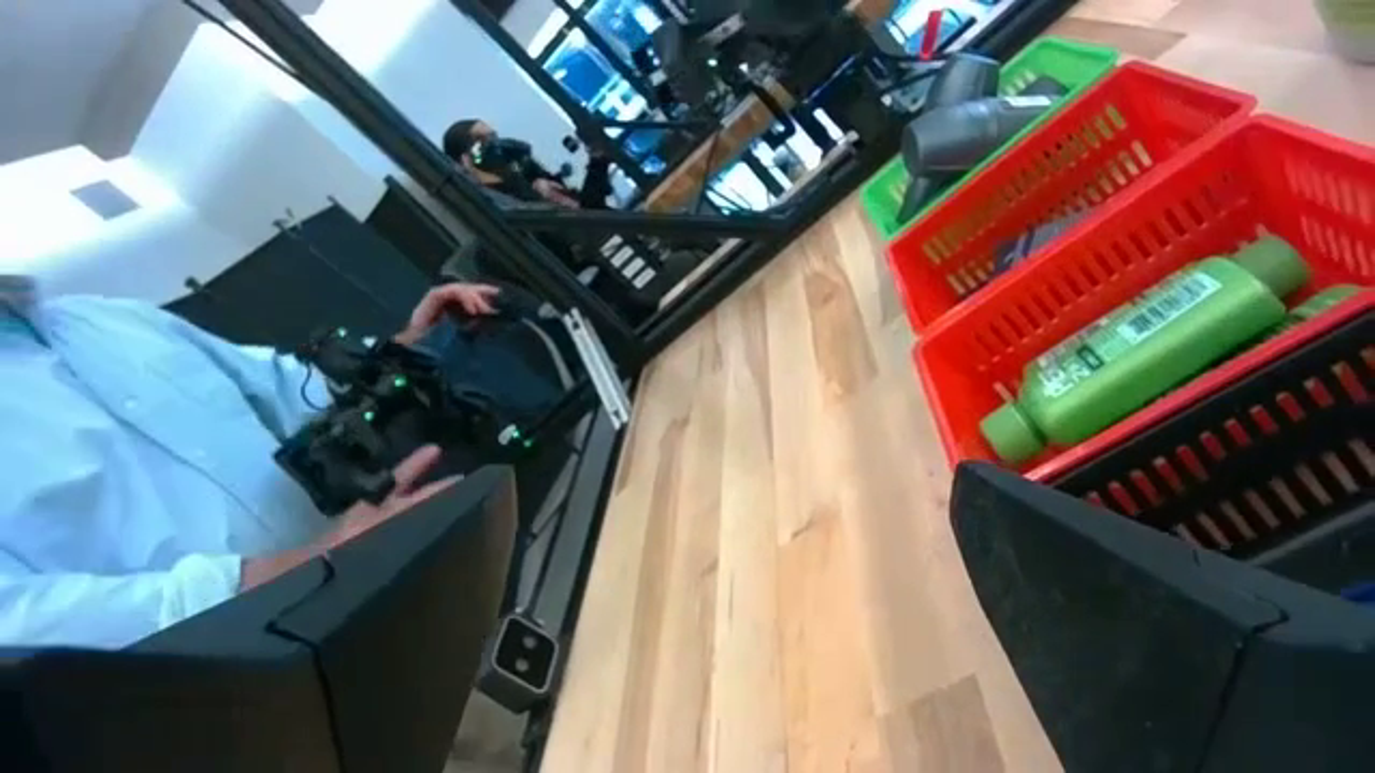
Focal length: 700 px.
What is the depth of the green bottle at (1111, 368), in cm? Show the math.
True size ≈ 12.4 cm
Endpoints: (988, 443), (1298, 255)
Apparent size = √((1298 − 988)² + (443 − 255)²) = 363 px
Distance = focal length × true size / apparent size = 700 × 12.4 / 363 = 23.9 cm
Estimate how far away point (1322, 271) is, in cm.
25.6
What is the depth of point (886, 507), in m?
0.350
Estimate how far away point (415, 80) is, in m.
3.355
